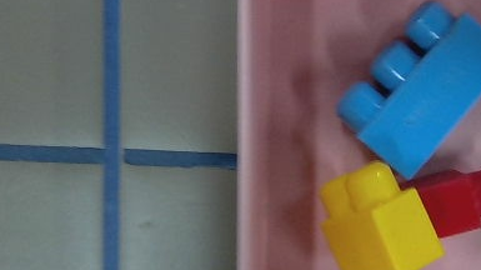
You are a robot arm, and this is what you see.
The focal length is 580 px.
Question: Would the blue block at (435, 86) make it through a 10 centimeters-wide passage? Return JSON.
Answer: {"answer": true}

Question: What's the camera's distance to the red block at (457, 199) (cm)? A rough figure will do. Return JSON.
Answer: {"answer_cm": 33}

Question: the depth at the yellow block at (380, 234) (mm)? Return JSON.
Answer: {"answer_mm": 296}

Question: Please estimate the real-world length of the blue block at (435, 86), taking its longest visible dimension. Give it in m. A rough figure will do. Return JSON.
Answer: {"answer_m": 0.09}

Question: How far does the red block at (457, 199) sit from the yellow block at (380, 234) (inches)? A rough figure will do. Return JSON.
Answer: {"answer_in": 2}

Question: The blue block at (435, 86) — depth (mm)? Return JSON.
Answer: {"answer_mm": 326}

